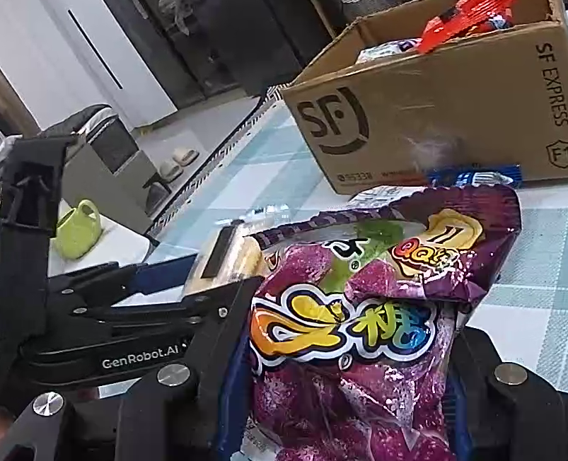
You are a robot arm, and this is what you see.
How far into the scene is the purple candy bag at 370,334, counting from the camera? Roughly is fine. Use a full sentence.

The purple candy bag at 370,334 lies at roughly 0.1 m from the camera.

Compute the norm of the vector from the surface at 474,119 to the purple candy bag at 370,334. Roughly is fine. Use a full sentence.

The surface at 474,119 and the purple candy bag at 370,334 are 0.2 m apart.

Distance, the surface at 126,334 to the surface at 153,144? Roughly is fine. Use a full sentence.

The surface at 126,334 and the surface at 153,144 sit about 3.2 m from each other.

Based on this photo, what's the distance between the surface at 254,35 and the surface at 167,165? Roughly is fine. Use a full sentence.

The actual distance between the surface at 254,35 and the surface at 167,165 is close to 0.9 m.

Are the camera and the surface at 153,144 separated by more than 2 m? (Y/N)

Y

Which object has the greater depth, the surface at 126,334 or the surface at 254,35? Use a full sentence.

Of the surface at 126,334 and the surface at 254,35, the camera is farther from the surface at 254,35.

